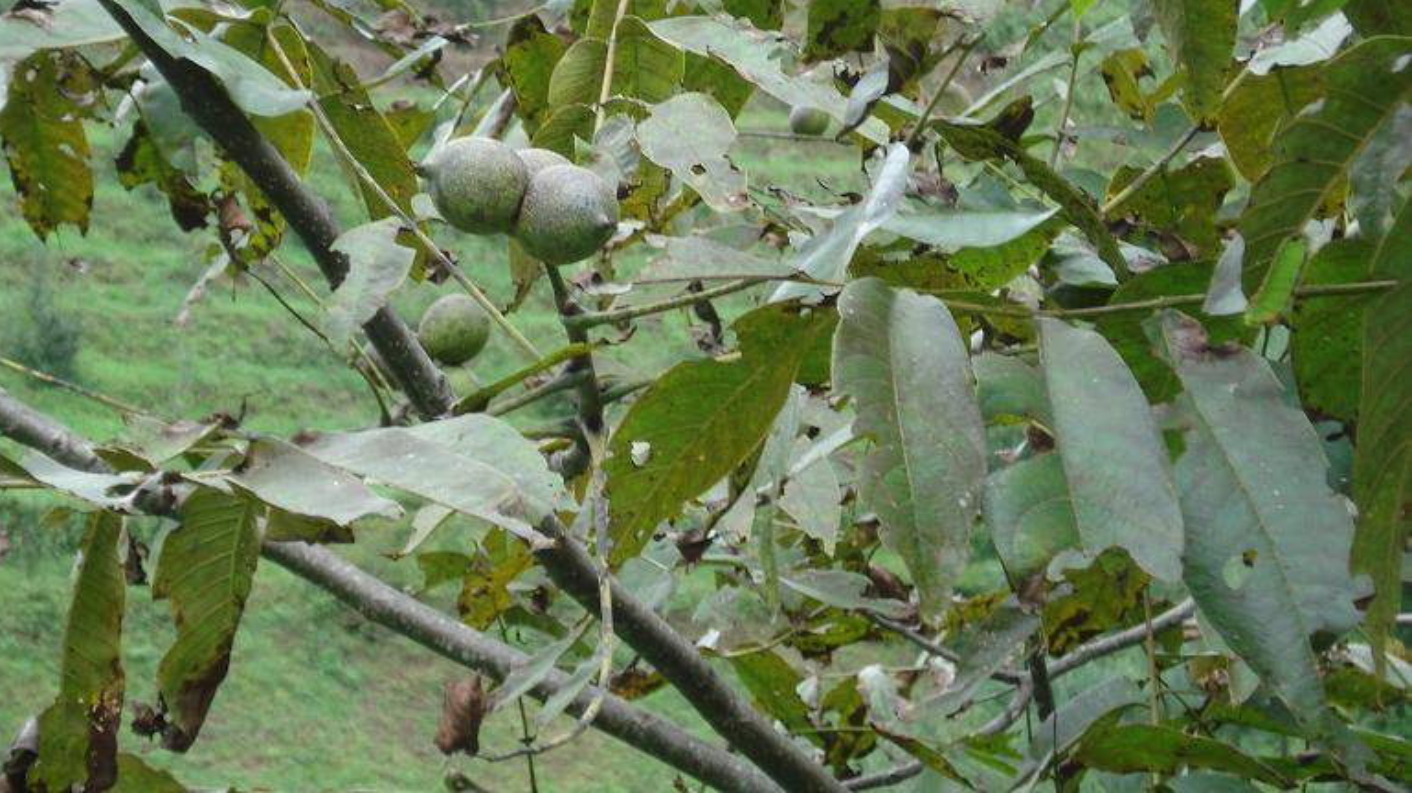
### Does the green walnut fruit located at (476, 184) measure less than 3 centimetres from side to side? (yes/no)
No

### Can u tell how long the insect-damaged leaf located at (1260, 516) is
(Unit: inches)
Around 6 inches

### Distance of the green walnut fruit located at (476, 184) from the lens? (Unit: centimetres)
Around 125 centimetres

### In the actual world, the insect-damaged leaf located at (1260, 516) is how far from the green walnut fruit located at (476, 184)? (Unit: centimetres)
Around 36 centimetres

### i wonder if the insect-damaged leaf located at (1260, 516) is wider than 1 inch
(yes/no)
Yes

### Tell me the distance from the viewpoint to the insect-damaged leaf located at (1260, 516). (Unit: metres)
Around 1.11 metres

